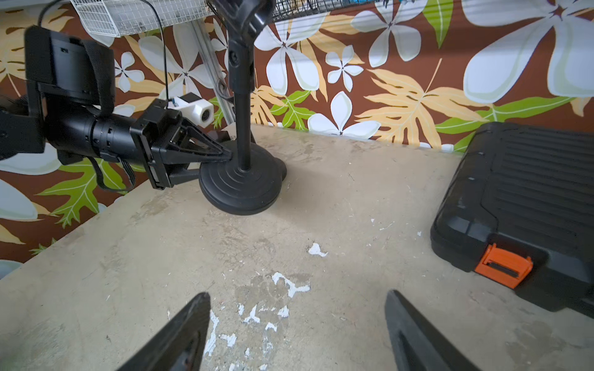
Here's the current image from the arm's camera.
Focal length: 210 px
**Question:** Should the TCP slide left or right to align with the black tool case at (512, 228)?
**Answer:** right

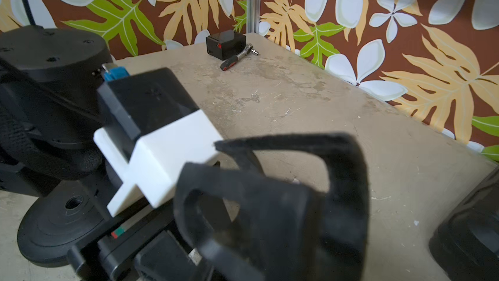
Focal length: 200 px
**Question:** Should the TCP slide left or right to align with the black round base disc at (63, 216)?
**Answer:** left

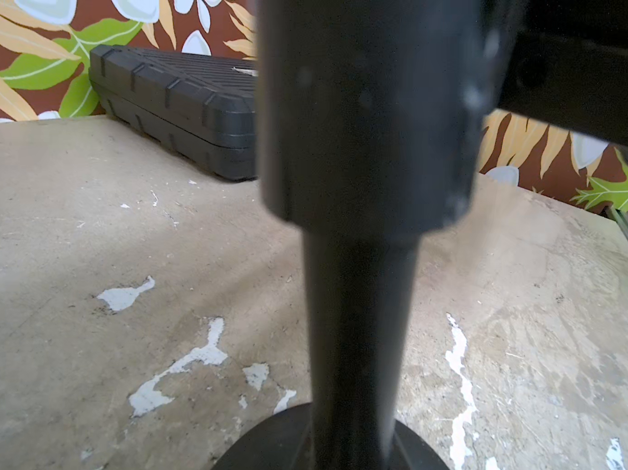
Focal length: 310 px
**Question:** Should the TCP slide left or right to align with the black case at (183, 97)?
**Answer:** left

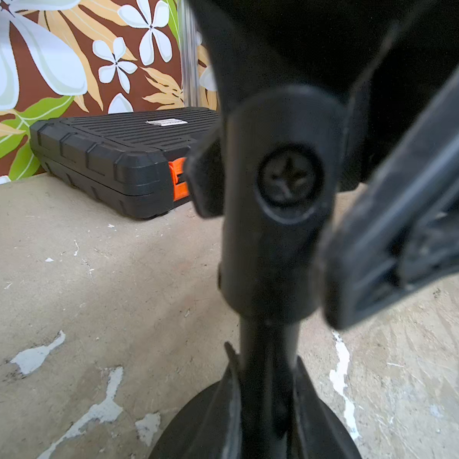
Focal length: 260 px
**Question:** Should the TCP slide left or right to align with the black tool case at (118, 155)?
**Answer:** left

